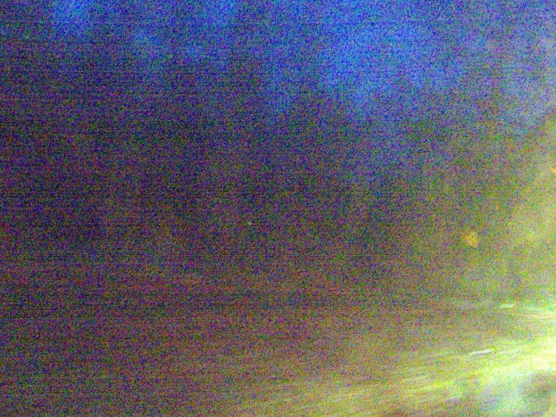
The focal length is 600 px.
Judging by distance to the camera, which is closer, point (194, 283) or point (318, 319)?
point (318, 319)

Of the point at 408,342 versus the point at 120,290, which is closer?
the point at 120,290

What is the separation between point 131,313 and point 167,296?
142 centimetres

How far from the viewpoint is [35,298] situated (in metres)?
5.33

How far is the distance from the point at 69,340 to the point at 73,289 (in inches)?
67.4

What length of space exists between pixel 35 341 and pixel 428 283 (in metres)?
9.60

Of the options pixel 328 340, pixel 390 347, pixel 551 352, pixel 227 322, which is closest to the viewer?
pixel 227 322

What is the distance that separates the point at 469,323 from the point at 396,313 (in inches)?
48.8

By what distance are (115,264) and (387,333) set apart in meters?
4.14

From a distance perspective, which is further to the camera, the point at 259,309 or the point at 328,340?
the point at 259,309

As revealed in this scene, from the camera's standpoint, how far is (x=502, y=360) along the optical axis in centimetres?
777

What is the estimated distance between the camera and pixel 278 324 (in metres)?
6.38

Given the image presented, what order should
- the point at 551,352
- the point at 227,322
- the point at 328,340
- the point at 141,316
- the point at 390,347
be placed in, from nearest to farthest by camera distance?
1. the point at 141,316
2. the point at 227,322
3. the point at 328,340
4. the point at 390,347
5. the point at 551,352

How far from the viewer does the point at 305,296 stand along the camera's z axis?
9044mm

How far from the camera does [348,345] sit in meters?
6.48

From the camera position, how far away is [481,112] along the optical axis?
53.1 ft

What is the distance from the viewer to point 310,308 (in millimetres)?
7409

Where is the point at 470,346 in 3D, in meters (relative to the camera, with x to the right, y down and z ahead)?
(2.43, 1.71, 7.86)

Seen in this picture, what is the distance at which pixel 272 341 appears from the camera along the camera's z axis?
5.91 metres

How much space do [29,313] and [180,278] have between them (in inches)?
117

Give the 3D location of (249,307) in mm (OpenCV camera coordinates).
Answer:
(-336, 1111, 6890)

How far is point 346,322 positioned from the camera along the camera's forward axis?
728 cm

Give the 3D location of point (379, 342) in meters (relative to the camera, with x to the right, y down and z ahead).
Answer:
(1.16, 1.49, 7.01)
